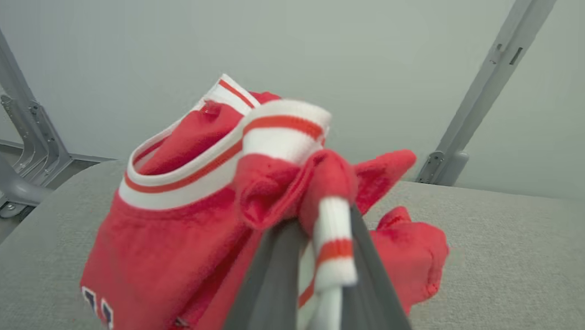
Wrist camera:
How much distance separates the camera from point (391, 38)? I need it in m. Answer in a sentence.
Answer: The distance between the lens and point (391, 38) is 0.484 m.
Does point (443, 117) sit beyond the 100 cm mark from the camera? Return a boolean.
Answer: False
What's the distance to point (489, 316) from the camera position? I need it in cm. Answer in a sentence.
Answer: Seen from the camera, point (489, 316) lies at a depth of 23.7 cm.
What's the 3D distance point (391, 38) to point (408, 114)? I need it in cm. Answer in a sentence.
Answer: Point (408, 114) lies at a distance from point (391, 38) of about 17.9 cm.
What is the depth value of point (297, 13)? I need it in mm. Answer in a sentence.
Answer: Point (297, 13) has a depth from the camera of 471 mm.
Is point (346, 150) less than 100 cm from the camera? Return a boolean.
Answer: True
